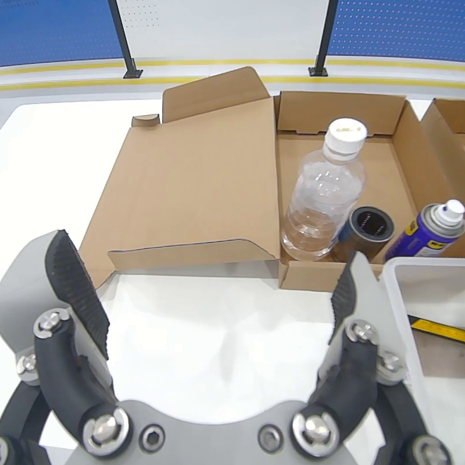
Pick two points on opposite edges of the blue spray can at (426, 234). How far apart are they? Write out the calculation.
Real size ≈ 4.6 cm
Edge pixels: (413, 221), (444, 251)
Apparent size = √((444 − 413)² + (251 − 221)²) = 43 px
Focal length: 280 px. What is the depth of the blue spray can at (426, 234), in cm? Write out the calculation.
Distance = focal length × real size / apparent size = 280 × 4.6 / 43 = 30.0 cm
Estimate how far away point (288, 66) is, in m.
2.148
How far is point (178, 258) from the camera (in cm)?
30.1
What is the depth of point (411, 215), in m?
0.395
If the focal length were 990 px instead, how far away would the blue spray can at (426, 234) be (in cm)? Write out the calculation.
Distance = focal length × real size / apparent size = 990 × 4.6 / 43 = 105.9 cm
